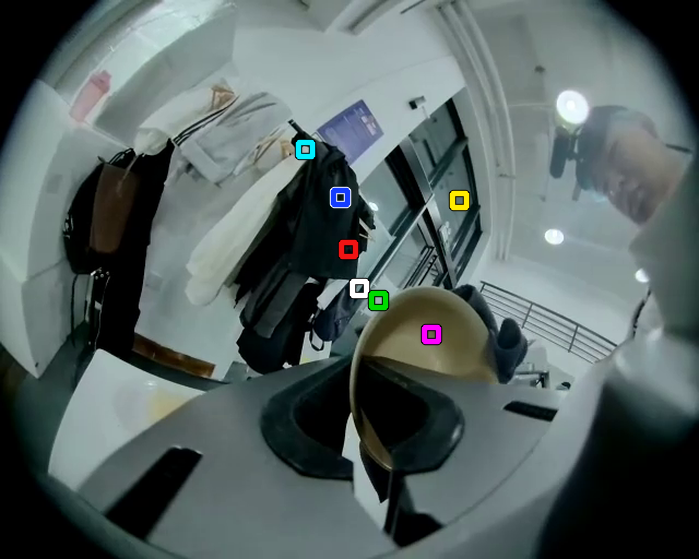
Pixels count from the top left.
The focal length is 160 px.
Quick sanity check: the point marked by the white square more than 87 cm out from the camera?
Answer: Yes.
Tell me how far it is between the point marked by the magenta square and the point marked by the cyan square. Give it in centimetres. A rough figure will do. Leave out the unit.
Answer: 67
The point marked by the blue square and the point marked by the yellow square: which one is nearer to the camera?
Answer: point marked by the blue square
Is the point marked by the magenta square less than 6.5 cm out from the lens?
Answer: No.
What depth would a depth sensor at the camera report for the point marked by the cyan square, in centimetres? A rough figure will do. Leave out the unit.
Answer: 49
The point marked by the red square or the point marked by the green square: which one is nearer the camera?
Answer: point marked by the red square
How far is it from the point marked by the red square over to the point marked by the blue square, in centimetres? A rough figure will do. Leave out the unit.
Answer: 22
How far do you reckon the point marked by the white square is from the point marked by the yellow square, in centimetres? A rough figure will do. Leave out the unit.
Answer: 270
